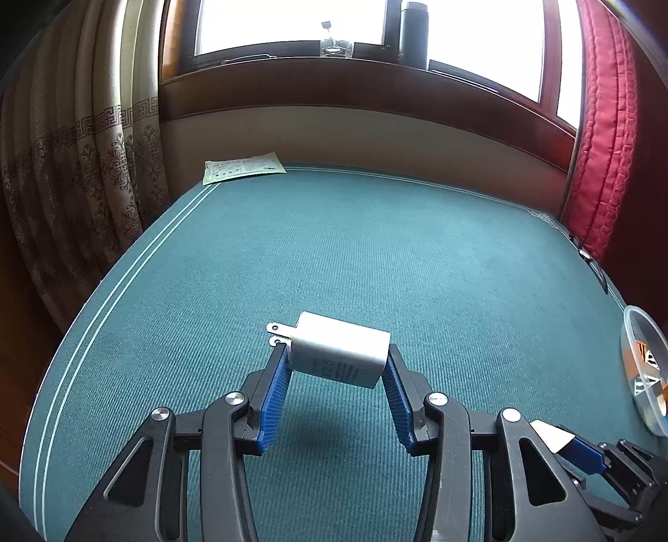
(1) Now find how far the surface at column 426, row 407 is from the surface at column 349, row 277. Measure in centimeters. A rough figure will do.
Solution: 16 centimeters.
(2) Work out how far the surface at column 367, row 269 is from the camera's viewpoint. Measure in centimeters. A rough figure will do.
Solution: 23 centimeters.
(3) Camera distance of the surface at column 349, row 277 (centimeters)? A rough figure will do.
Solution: 22 centimeters.
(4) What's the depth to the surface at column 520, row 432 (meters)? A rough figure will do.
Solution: 0.05 meters.
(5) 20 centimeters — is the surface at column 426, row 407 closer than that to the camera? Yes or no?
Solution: Yes.
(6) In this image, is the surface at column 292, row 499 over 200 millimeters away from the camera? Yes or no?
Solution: No.
